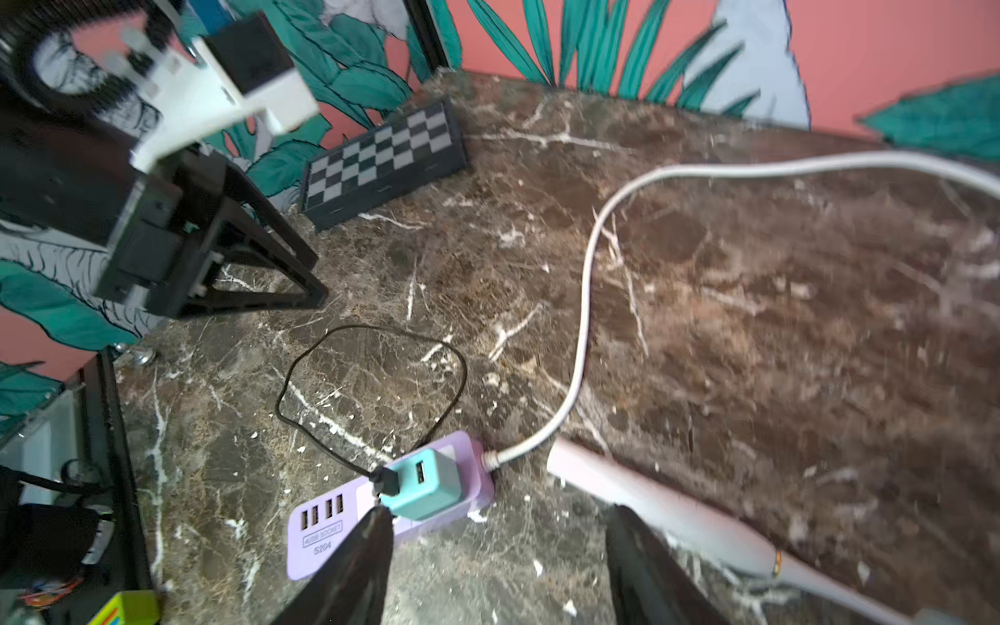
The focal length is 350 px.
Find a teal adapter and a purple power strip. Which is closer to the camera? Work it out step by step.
Teal adapter: at (428, 472), depth: about 21.3 cm
Purple power strip: at (317, 532), depth: about 26.3 cm
Depths: 21.3 < 26.3
Closer to the camera: teal adapter
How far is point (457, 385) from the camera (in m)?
0.324
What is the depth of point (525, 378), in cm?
30.6
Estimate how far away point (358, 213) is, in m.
0.499
